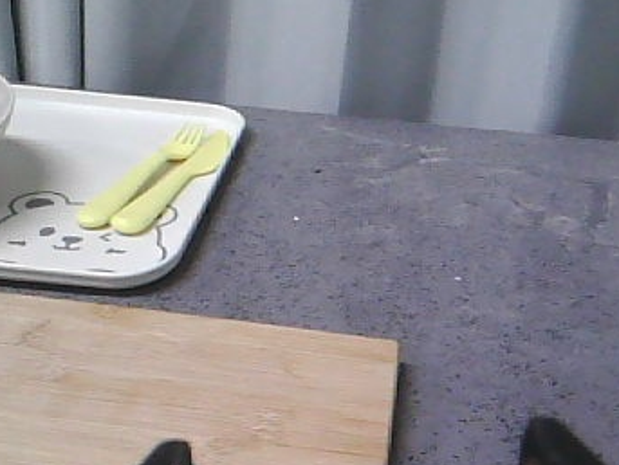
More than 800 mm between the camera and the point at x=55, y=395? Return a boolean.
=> false
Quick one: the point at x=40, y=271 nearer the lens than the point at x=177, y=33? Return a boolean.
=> true
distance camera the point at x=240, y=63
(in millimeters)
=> about 775 mm
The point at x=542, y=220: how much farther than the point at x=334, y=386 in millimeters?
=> about 193 mm
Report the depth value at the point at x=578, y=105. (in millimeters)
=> about 736 mm
